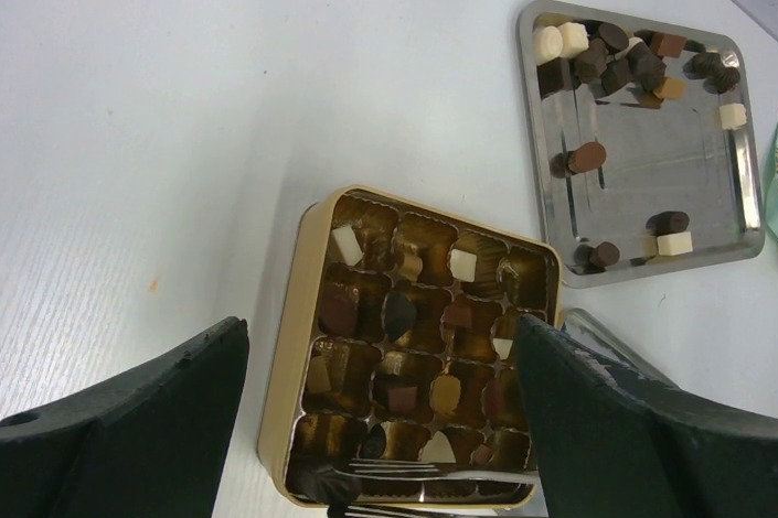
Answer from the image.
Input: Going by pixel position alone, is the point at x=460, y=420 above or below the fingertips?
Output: below
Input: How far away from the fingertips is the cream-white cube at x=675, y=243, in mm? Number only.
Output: 435
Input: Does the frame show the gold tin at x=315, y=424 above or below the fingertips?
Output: below
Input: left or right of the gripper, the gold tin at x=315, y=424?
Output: left
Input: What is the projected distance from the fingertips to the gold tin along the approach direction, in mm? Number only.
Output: 27
